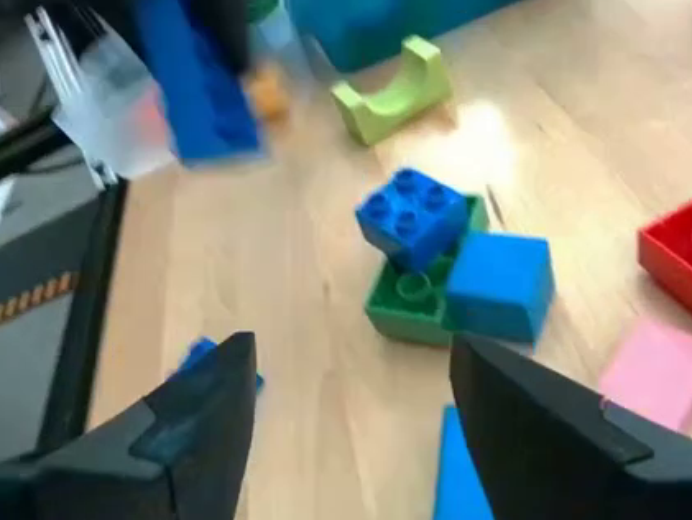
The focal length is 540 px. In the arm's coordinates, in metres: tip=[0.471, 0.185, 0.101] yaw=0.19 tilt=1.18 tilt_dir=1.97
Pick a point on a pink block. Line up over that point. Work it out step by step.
Pink block: at (658, 374)
Spot straight below the gripper: (465, 498)
Error right in the image ≈ 0.065 m
Error up in the image ≈ 0.026 m
Image right, in the arm's axes = (cos(yaw), sin(yaw)) = (cos(0.19), sin(0.19)) = (0.982, 0.189)
Image up, in the arm's axes = (-sin(yaw), cos(yaw)) = (-0.189, 0.982)
Move = error right × image right + error up × image up = 0.065 × (0.982, 0.189) + 0.026 × (-0.189, 0.982) = (0.059, 0.038) m
Target = tip + move = (0.471, 0.185) + (0.059, 0.038) = (0.530, 0.223) m
Length of the move = √(0.059² + 0.038²) = 0.070 m
Lined up already (within 0.02 m)? 0.070 ≥ 0.02, so no
